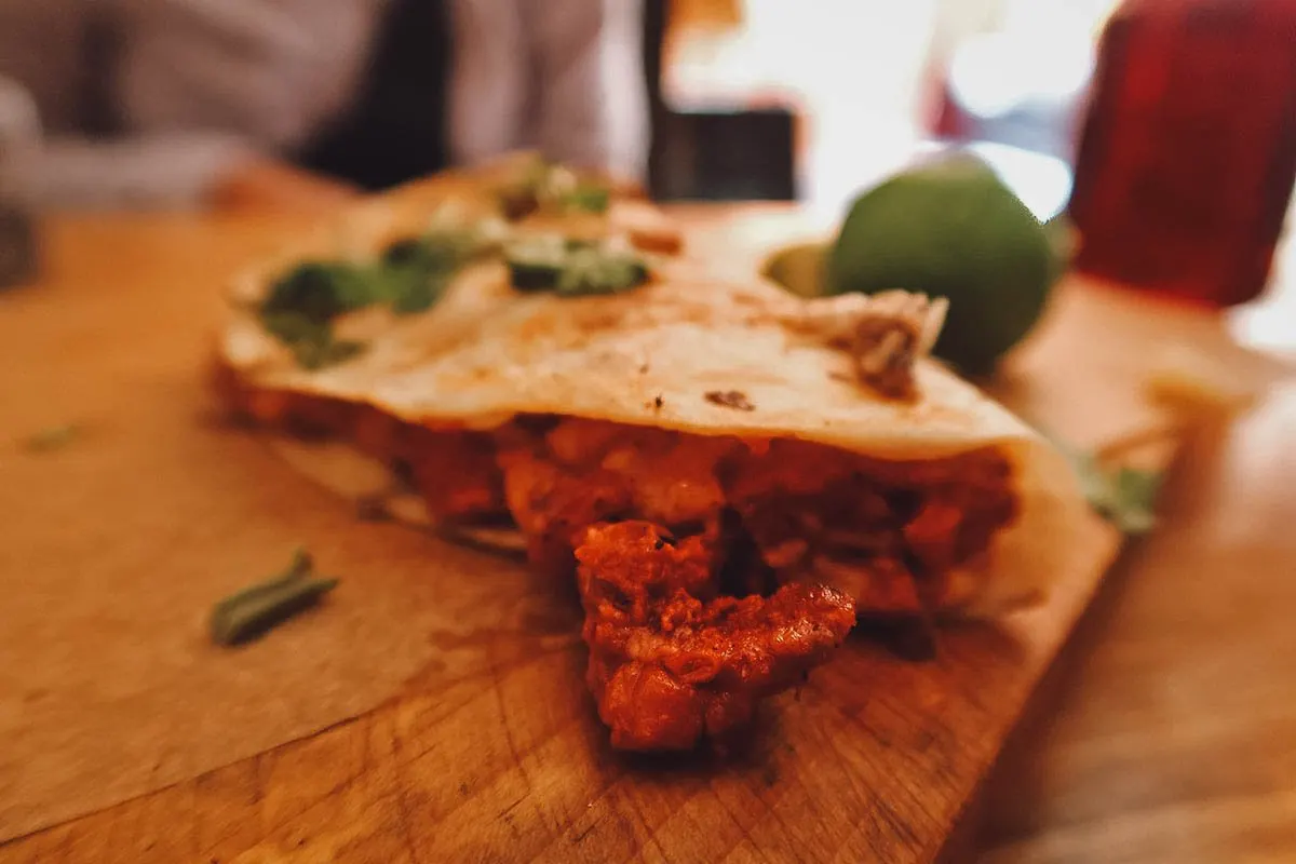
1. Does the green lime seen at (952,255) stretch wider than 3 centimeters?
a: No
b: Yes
b
